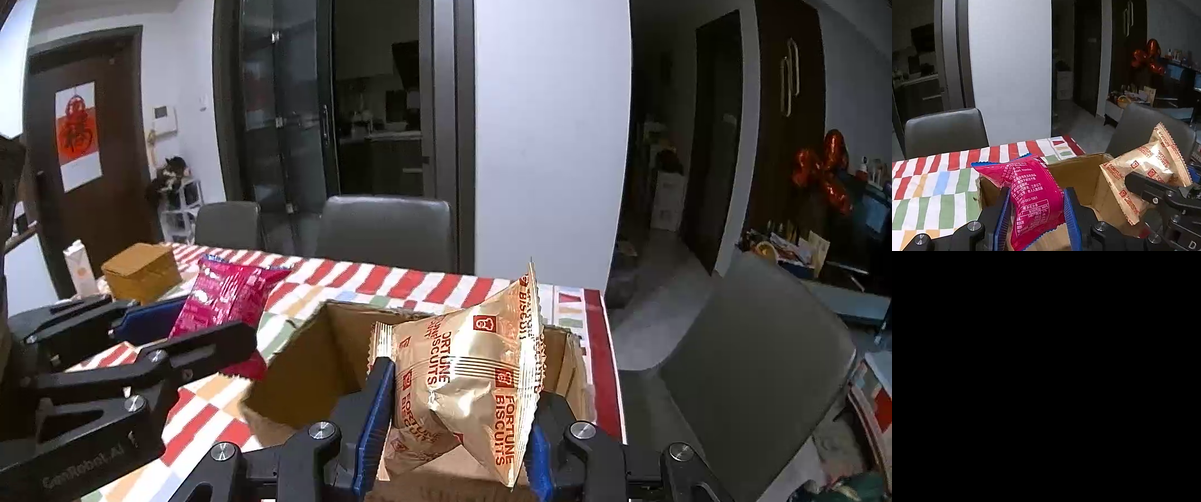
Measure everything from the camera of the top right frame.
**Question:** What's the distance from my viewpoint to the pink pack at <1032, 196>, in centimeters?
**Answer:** 10

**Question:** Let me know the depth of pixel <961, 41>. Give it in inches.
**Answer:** 43

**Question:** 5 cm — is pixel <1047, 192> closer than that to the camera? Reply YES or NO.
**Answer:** NO

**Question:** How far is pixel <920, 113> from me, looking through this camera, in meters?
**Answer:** 2.88

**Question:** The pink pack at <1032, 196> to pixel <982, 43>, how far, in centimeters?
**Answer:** 128

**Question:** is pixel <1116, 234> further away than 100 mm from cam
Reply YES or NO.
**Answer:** NO

